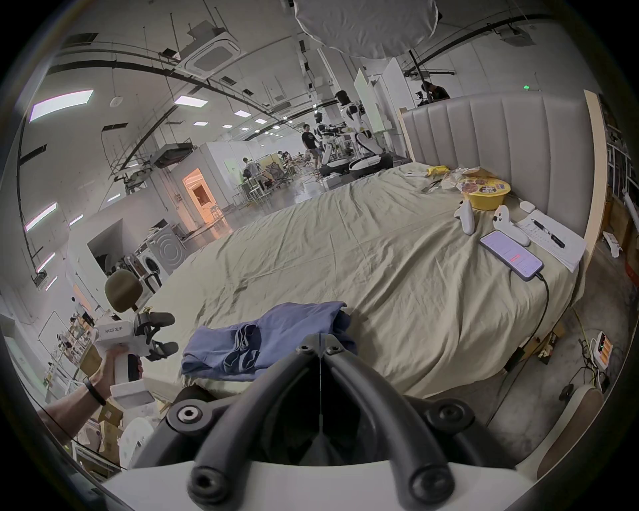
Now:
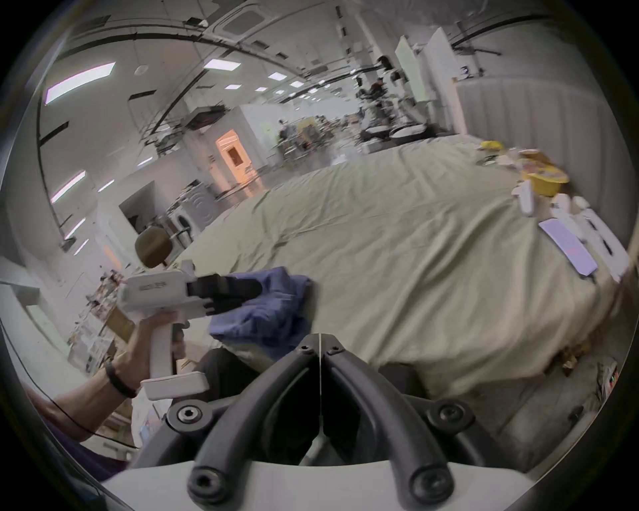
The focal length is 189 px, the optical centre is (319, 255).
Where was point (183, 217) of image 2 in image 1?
[151, 259]
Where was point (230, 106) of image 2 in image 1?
[198, 143]
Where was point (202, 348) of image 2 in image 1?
[177, 387]
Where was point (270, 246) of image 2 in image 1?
[232, 291]
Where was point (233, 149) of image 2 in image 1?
[199, 187]
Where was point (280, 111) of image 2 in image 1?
[245, 149]
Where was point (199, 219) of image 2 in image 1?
[166, 261]
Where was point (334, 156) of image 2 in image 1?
[297, 192]
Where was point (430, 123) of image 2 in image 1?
[386, 152]
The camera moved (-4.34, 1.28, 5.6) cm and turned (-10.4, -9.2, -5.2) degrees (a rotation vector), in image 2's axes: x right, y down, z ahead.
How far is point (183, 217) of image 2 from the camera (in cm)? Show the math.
Same point in image 1: (151, 259)
Lens distortion: too large to triangulate
Depth ≈ 235.9 cm
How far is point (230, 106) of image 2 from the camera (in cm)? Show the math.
Same point in image 1: (198, 143)
Lens distortion: too large to triangulate
Depth ≈ 549.9 cm
